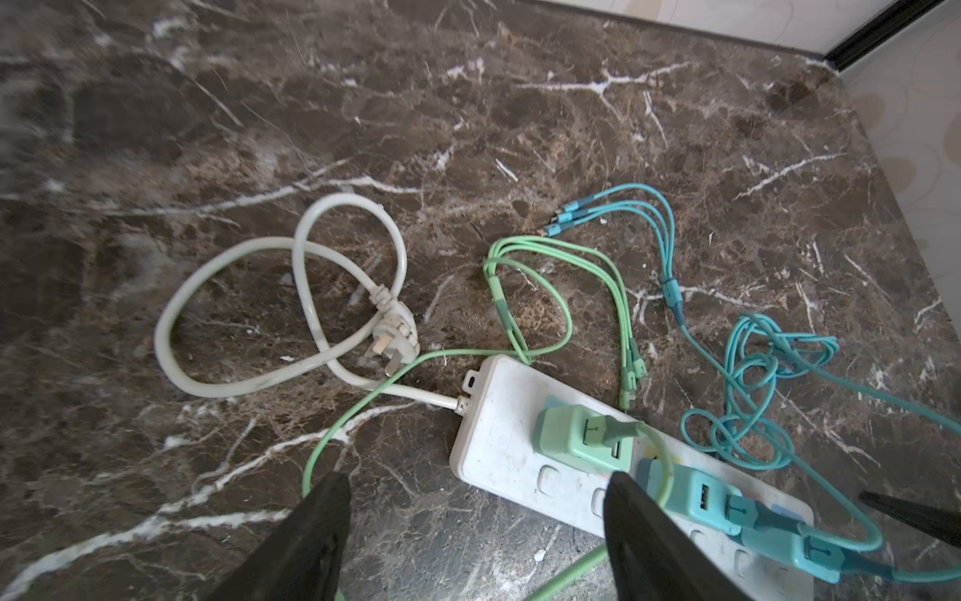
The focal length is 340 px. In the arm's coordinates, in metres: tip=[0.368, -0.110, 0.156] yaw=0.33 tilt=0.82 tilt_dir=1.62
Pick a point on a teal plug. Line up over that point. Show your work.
Teal plug: at (701, 499)
Spot straight below the gripper: (414, 445)
Error right in the image ≈ 0.166 m
Error up in the image ≈ -0.028 m
Image right, in the arm's axes = (cos(yaw), sin(yaw)) = (cos(0.33), sin(0.33)) = (0.946, 0.324)
Image up, in the arm's axes = (-sin(yaw), cos(yaw)) = (-0.324, 0.946)
Move = error right × image right + error up × image up = 0.166 × (0.946, 0.324) + (-0.028) × (-0.324, 0.946) = (0.166, 0.027) m
Target = tip + move = (0.368, -0.110) + (0.166, 0.027) = (0.534, -0.083) m
Length of the move = √(0.166² + 0.027²) = 0.168 m
Lined up already (within 0.02 m)? 0.168 ≥ 0.02, so no
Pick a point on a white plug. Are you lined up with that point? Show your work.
White plug: at (389, 333)
Spot straight below the gripper: (414, 445)
Error right in the image ≈ -0.023 m
Error up in the image ≈ 0.065 m
Image right, in the arm's axes = (cos(yaw), sin(yaw)) = (cos(0.33), sin(0.33)) = (0.946, 0.324)
Image up, in the arm's axes = (-sin(yaw), cos(yaw)) = (-0.324, 0.946)
Move = error right × image right + error up × image up = -0.023 × (0.946, 0.324) + 0.065 × (-0.324, 0.946) = (-0.043, 0.054) m
Target = tip + move = (0.368, -0.110) + (-0.043, 0.054) = (0.325, -0.056) m
Length of the move = √((-0.043)² + 0.054²) = 0.069 m
Lined up (within 0.02 m)? 0.069 ≥ 0.02, so no
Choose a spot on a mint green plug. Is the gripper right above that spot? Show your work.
Mint green plug: at (577, 436)
Spot straight below the gripper: (414, 445)
Error right in the image ≈ 0.080 m
Error up in the image ≈ 0.008 m
Image right, in the arm's axes = (cos(yaw), sin(yaw)) = (cos(0.33), sin(0.33)) = (0.946, 0.324)
Image up, in the arm's axes = (-sin(yaw), cos(yaw)) = (-0.324, 0.946)
Move = error right × image right + error up × image up = 0.080 × (0.946, 0.324) + 0.008 × (-0.324, 0.946) = (0.073, 0.033) m
Target = tip + move = (0.368, -0.110) + (0.073, 0.033) = (0.441, -0.077) m
Length of the move = √(0.073² + 0.033²) = 0.080 m
Lined up (within 0.02 m)? 0.080 ≥ 0.02, so no
